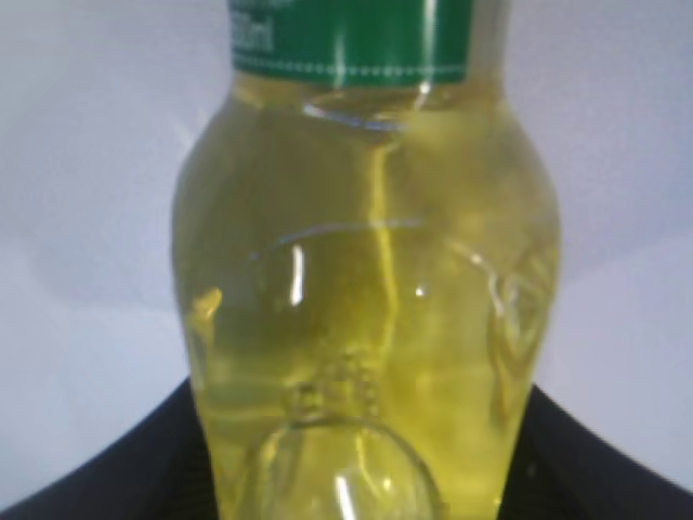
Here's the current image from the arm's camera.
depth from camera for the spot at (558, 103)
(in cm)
11.5 cm
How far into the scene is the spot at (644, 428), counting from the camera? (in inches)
6.1 in
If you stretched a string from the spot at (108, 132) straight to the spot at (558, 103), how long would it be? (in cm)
10.1 cm
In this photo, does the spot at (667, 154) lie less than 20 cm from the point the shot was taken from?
Yep
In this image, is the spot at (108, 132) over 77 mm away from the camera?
Yep
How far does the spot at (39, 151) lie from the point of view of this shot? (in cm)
12.7 cm
